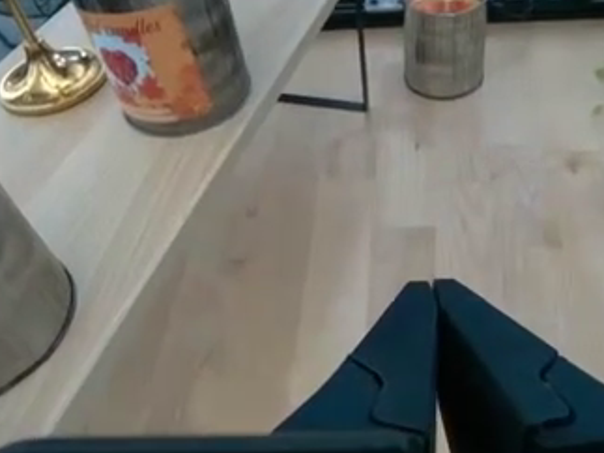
Q1. If the gripper were to line up with the gold holder at (58, 77), would it shift left or right?
(A) right (B) left
A1. (B) left

Q2. If the hand keeps moving straight where it points, how far until the fingertips are level with the gold holder at (58, 77)?
(A) 12.7 cm (B) 27.4 cm
A2. (B) 27.4 cm

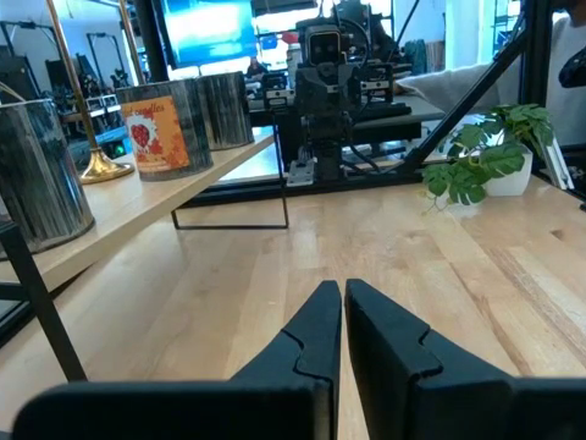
Q3. If the gripper were to line up with the gold holder at (104, 170), would it shift left or right?
(A) left (B) right
A3. (A) left

Q4. If the hand keeps moving straight where it points, how far until the fingertips are level with the gold holder at (104, 170)?
(A) 32.7 cm (B) 17.5 cm (C) 61.0 cm
A4. (A) 32.7 cm

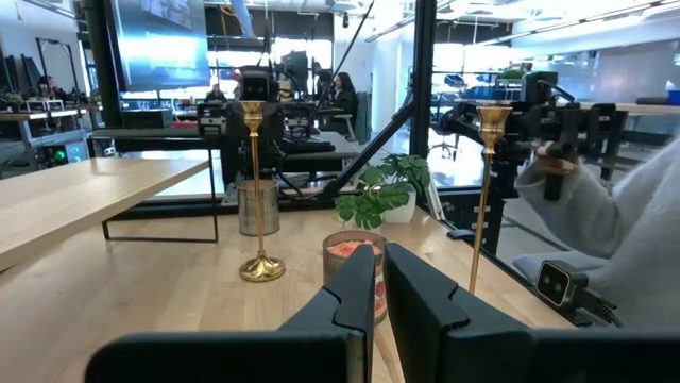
Q5. If the gripper were to line up with the gold holder at (262, 269), would it shift left or right?
(A) right (B) left
A5. (B) left

Q6. If the hand keeps moving straight where it points, how far until the fingertips are level with the gold holder at (262, 269)?
(A) 23.2 cm (B) 16.2 cm (C) 33.3 cm
A6. (C) 33.3 cm

